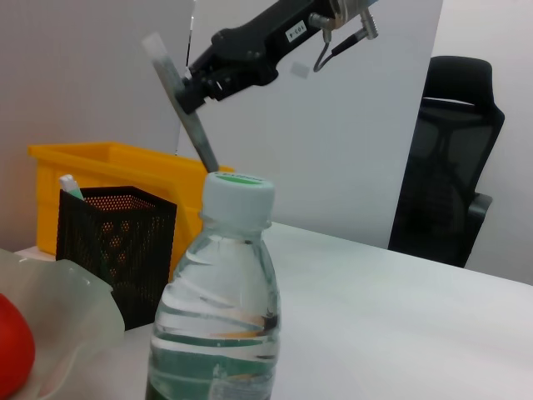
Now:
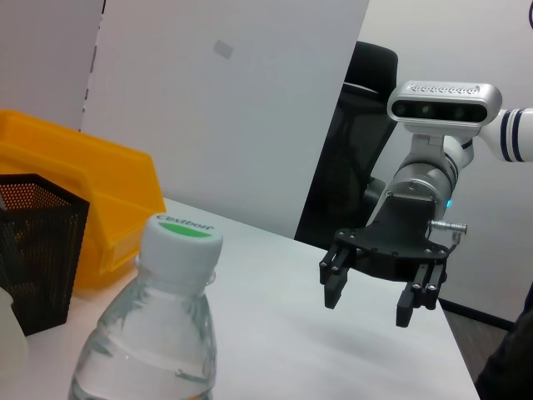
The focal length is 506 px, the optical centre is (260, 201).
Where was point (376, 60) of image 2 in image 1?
[466, 71]
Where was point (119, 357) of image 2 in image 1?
[188, 294]
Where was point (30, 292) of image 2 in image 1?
[130, 288]
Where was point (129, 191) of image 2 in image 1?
hidden
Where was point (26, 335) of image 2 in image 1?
[129, 329]
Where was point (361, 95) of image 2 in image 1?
[454, 109]
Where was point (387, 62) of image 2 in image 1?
[479, 71]
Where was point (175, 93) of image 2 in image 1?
[258, 117]
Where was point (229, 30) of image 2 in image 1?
[304, 51]
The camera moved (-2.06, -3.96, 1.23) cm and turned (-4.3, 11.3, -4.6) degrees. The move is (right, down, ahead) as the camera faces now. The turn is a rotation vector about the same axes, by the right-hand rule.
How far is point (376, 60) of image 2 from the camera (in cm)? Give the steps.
Same point in image 1: (466, 71)
Lens distortion: small
With the camera's turn undone = (466, 71) rotated by (4.3, -11.3, 4.6) degrees = (371, 51)
Disparity in y = 51 − 60 = -9 px, too small to triangulate
Depth by eye ≈ 215.6 cm
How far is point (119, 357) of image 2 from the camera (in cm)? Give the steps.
Same point in image 1: (188, 294)
Lens distortion: small
With the camera's turn undone = (188, 294) rotated by (4.3, -11.3, 4.6) degrees = (77, 248)
Disparity in y = 248 − 357 = -109 px
Pixels from centre = 248 − 201 = 47 px
Depth = (focal length × move down − pixels from centre × move ahead) / disparity = (506 × (-3.96) − 47 × 1.23) / (-109) = (-2003.76 − 57.81) / (-109) = -2061.57 / (-109) = 18.9 cm
